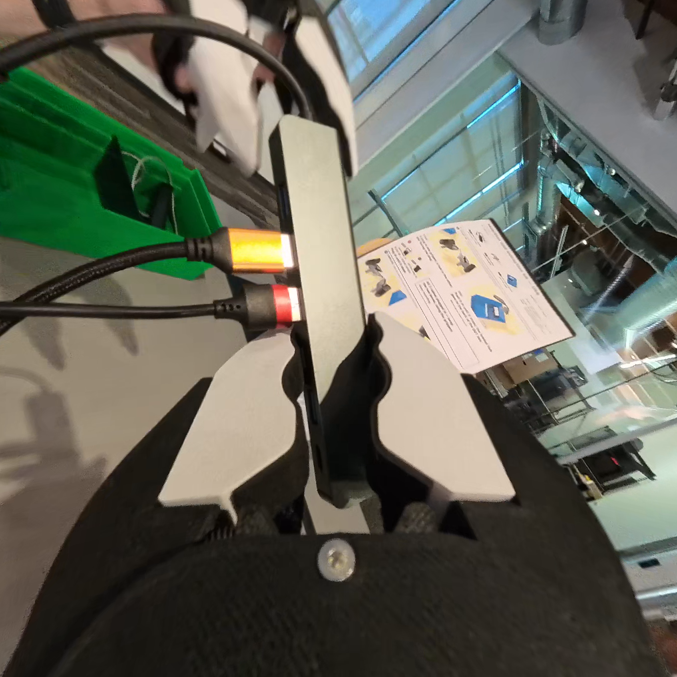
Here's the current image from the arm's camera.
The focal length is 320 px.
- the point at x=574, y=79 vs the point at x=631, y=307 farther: The point at x=631, y=307.
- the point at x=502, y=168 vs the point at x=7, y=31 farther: The point at x=502, y=168.
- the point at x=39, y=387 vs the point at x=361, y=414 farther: The point at x=39, y=387.
